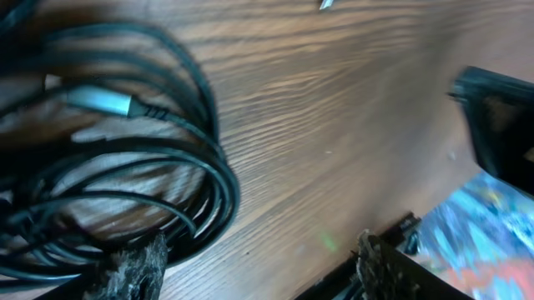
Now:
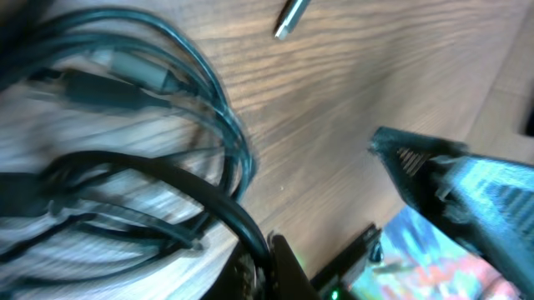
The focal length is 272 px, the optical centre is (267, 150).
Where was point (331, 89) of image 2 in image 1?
[393, 42]
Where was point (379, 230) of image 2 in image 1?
[418, 219]
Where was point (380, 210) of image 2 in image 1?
[421, 199]
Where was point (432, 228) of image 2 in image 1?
[470, 228]
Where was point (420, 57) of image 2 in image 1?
[491, 21]
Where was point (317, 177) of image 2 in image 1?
[365, 146]
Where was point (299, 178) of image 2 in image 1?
[347, 144]
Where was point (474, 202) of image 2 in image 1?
out of view
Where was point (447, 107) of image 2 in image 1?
hidden
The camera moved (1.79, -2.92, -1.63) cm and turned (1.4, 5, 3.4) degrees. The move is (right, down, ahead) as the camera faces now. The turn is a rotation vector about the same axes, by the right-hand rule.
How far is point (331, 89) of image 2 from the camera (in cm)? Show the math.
In image 1: (393, 42)
Lens distortion: small
Without the rotation = (393, 42) rotated by (-1.4, -5, -3.4) degrees = (358, 47)
Shift in y = 47 − 89 = -42 px
Pixels from centre = 47 − 150 = -103 px
Depth = (focal length × move down − pixels from centre × move ahead) ÷ shift = (272 × (-2.92) − (-103) × (-1.63)) ÷ (-42) = (-794.24 − 167.89) ÷ (-42) = -962.13 ÷ (-42) = 22.9 cm
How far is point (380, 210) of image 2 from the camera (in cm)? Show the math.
In image 1: (421, 199)
Lens distortion: small
Without the rotation = (421, 199) rotated by (-1.4, -5, -3.4) degrees = (394, 195)
Shift in y = 195 − 210 = -15 px
Pixels from centre = 195 − 150 = 45 px
Depth = (focal length × move down − pixels from centre × move ahead) ÷ shift = (272 × (-2.92) − 45 × (-1.63)) ÷ (-15) = (-794.24 − (-73.35)) ÷ (-15) = -720.89 ÷ (-15) = 48.1 cm
